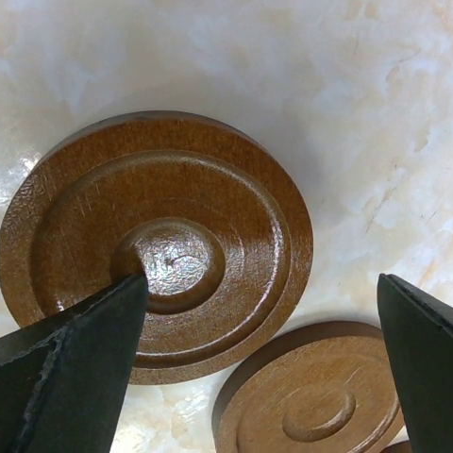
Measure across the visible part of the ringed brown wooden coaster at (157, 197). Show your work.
Real size ≈ 10.7 cm
Opposite edges: (28, 176), (291, 312)
Size in the image = √((291 − 28)² + (312 − 176)²) = 296 px
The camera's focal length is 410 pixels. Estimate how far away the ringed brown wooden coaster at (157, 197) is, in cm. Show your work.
Distance = focal length × real size / size in the image = 410 × 10.7 / 296 = 14.8 cm
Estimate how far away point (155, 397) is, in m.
0.185
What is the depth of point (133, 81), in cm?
12.6
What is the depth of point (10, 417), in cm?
6.8
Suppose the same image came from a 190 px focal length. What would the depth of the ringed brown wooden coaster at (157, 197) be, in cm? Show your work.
Distance = focal length × real size / size in the image = 190 × 10.7 / 296 = 6.9 cm
